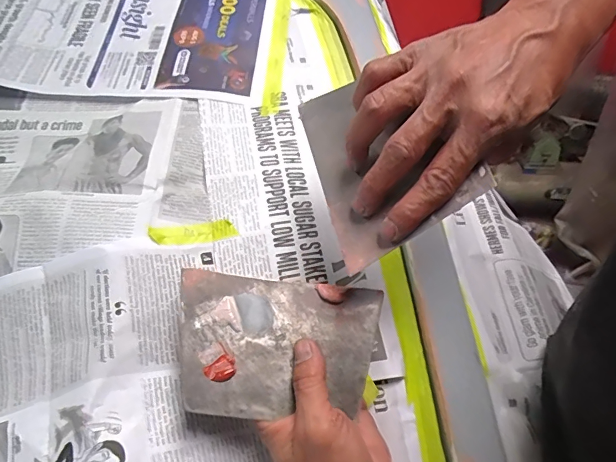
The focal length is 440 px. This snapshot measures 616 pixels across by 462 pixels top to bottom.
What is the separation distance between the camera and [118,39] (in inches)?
19.24

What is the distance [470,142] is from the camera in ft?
0.82

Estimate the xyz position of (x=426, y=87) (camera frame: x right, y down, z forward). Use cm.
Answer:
(6.8, -8.3, 26.6)

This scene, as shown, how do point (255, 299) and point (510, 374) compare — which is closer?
point (255, 299)

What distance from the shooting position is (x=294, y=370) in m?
0.28

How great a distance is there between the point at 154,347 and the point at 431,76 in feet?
0.84

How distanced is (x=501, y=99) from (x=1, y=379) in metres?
0.37

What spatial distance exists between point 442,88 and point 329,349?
0.586 ft

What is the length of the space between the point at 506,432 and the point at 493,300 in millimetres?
118

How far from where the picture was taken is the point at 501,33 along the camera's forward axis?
271 millimetres

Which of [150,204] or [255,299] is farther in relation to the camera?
[150,204]

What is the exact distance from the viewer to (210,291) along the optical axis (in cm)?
30.7

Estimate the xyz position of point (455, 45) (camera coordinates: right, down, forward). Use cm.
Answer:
(8.5, -10.7, 26.7)

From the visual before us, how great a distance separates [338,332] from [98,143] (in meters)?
0.28

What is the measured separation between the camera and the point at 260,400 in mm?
278

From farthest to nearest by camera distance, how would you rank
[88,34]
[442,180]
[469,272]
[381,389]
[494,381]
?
[88,34] → [469,272] → [494,381] → [381,389] → [442,180]

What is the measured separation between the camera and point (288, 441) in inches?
10.25

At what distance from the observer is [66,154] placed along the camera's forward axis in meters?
0.40

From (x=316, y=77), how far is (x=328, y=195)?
0.22m

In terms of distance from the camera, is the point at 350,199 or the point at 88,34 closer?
the point at 350,199

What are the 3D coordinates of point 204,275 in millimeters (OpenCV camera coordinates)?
(-75, 32, 310)

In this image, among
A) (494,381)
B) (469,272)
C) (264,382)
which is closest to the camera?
(264,382)

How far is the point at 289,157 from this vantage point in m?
0.41
